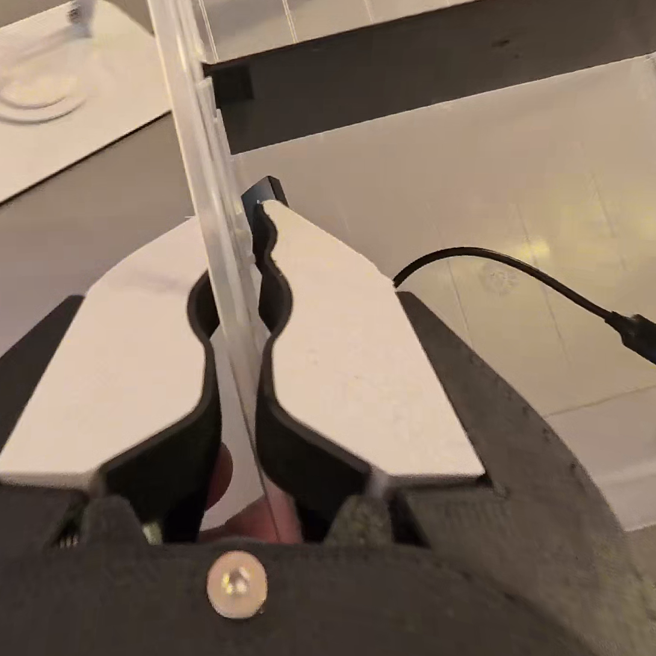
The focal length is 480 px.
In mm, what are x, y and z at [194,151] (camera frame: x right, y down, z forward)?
(-27, -37, 91)

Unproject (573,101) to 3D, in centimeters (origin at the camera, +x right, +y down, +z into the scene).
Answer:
(9.9, -9.6, 20.9)

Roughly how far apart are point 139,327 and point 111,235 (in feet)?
0.802

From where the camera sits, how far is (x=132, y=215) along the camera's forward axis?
302 mm

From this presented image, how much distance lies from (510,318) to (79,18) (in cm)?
38.5

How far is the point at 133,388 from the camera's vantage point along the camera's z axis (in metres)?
0.073

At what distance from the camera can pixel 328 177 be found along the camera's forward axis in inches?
7.57

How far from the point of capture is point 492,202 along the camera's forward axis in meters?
0.208

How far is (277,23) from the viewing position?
0.601 ft

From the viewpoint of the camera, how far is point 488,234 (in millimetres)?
210

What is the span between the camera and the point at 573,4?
14.2 centimetres

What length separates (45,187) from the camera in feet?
0.958
